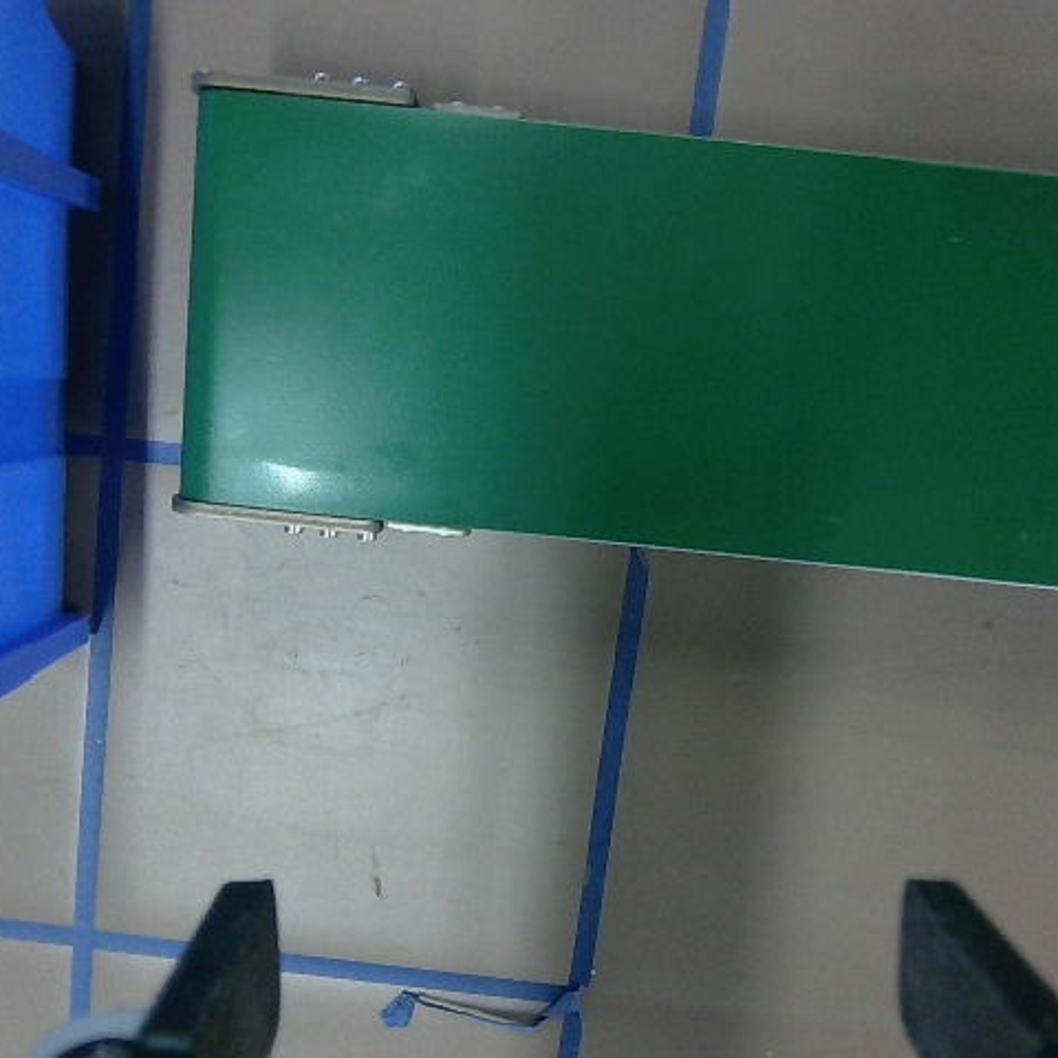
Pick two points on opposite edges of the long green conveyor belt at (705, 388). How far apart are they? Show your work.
True span: about 14.8 cm
Opposite edges: (690, 548), (729, 144)
Span in pixels = sqrt((729 - 690)^2 + (548 - 144)^2) = 406 px
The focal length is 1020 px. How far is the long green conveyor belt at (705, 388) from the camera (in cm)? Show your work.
Depth = focal length * true span / span in pixels = 1020 * 14.8 / 406 = 37.2 cm
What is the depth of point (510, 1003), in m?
0.49
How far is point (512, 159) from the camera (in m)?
0.37
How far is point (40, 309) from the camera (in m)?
0.41
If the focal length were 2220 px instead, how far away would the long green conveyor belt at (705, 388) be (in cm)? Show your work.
Depth = focal length * true span / span in pixels = 2220 * 14.8 / 406 = 80.9 cm
